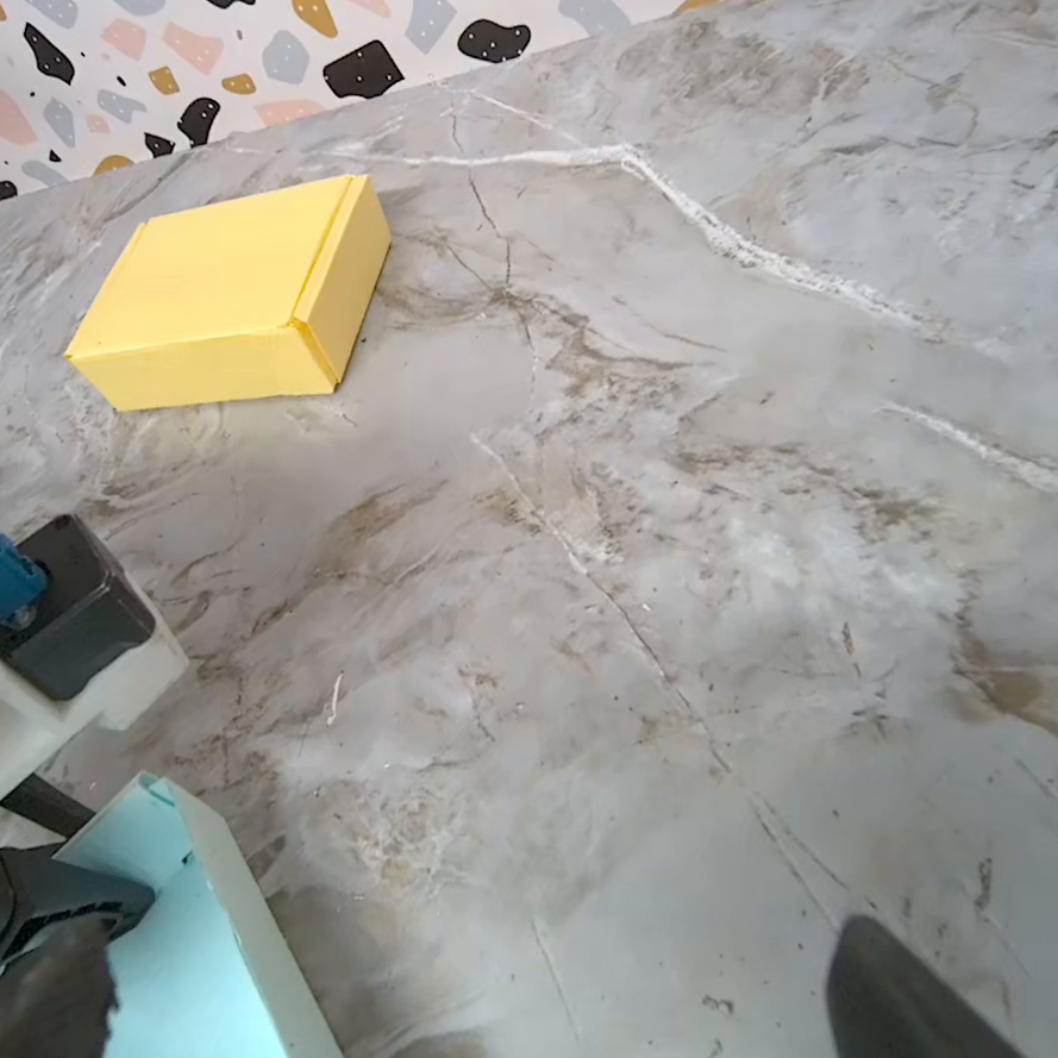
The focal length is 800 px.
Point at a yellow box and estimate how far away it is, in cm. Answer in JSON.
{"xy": [229, 308], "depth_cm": 39.0}
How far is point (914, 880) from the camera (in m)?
0.20
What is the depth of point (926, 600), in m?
0.24
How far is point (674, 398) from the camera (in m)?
0.32
